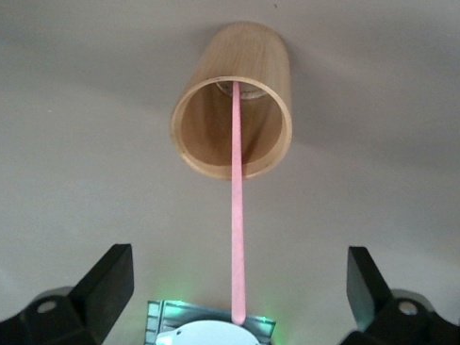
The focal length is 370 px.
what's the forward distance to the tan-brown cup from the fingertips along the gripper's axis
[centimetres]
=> about 10.4 cm
